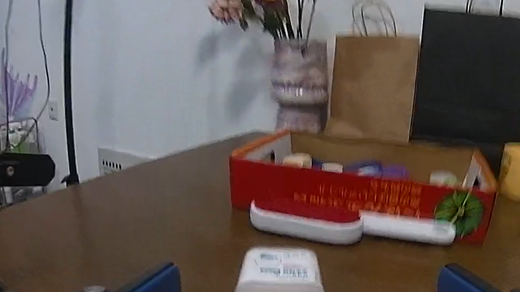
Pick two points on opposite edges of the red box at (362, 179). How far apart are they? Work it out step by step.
Real size ≈ 32.2 cm
Edges: (229, 159), (495, 199)
Size in pixels = √((495 − 229)² + (199 − 159)²) = 269 px
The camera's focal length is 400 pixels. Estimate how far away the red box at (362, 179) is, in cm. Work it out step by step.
Distance from the camera = focal length × real size ÷ size in pixels = 400 × 32.2 ÷ 269 = 47.9 cm
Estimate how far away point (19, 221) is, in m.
0.43
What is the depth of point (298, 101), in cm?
89.0
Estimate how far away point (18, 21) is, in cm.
161.1
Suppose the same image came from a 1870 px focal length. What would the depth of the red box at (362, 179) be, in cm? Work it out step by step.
Distance from the camera = focal length × real size ÷ size in pixels = 1870 × 32.2 ÷ 269 = 223.8 cm
